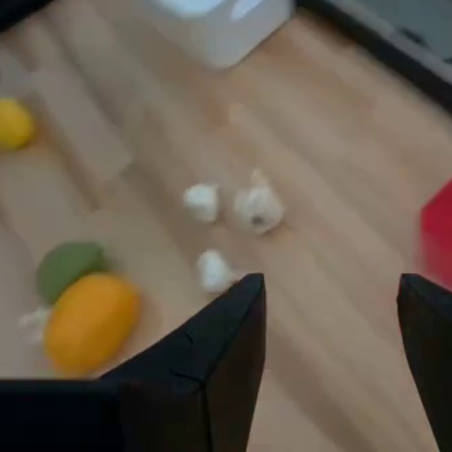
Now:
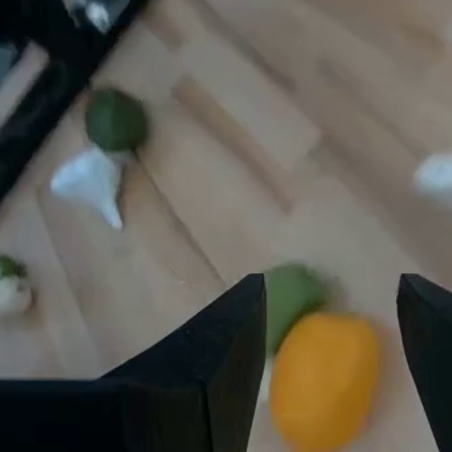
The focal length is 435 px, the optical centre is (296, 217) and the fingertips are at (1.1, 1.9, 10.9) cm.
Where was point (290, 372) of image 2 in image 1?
[64, 314]
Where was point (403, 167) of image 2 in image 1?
[180, 189]
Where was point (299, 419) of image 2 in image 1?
[64, 343]
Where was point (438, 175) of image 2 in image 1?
[196, 196]
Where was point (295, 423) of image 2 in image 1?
[63, 348]
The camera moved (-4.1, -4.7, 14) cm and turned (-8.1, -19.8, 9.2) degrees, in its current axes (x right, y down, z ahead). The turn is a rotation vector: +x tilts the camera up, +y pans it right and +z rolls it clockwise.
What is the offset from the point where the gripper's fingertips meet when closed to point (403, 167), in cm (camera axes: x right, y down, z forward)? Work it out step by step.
Same point in image 1: (180, 189)
Lens distortion: small
With the camera's turn undone = (180, 189) rotated by (8.1, 19.8, -9.2) degrees = (324, 135)
Disparity in x = 324 - 403 = -79 px
Pixels from centre = 324 - 296 = 28 px
Depth = (focal length × move right - pixels from centre × move ahead) / disparity = (435 × (-4.1) - 28 × 14) / (-79) = (-1783.5 - 392) / (-79) = -2175.5 / (-79) = 27.5 cm
Right of the camera = (x - centre x) × depth / focal length = (403 - 296) × 27.5 / 435 = 6.8 cm
Down from the camera = (y - centre y) × depth / focal length = (167 - 217) × 27.5 / 435 = -3.2 cm
Offset = (right, down, depth) - fingertips = (6.8, -3.2, 27.5) - (1.1, 1.9, 10.9) = (5.7, -5.1, 16.6) cm
If I closed now, would that point be between the fingertips? no
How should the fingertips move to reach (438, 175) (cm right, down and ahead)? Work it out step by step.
Same point in image 1: (196, 196)
Lens distortion: small
With the camera's turn undone = (196, 196) rotated by (8.1, 19.8, -9.2) degrees = (340, 138)
Disparity in x = 340 - 438 = -98 px
Pixels from centre = 340 - 296 = 44 px
Depth = (focal length × move right - pixels from centre × move ahead) / disparity = (435 × (-4.1) - 44 × 14) / (-98) = (-1783.5 - 616) / (-98) = -2399.5 / (-98) = 24.5 cm
Right of the camera = (x - centre x) × depth / focal length = (438 - 296) × 24.5 / 435 = 8.0 cm
Down from the camera = (y - centre y) × depth / focal length = (175 - 217) × 24.5 / 435 = -2.4 cm
Offset = (right, down, depth) - fingertips = (8.0, -2.4, 24.5) - (1.1, 1.9, 10.9) = (6.9, -4.3, 13.6) cm
If I closed now, would that point be between the fingertips? no
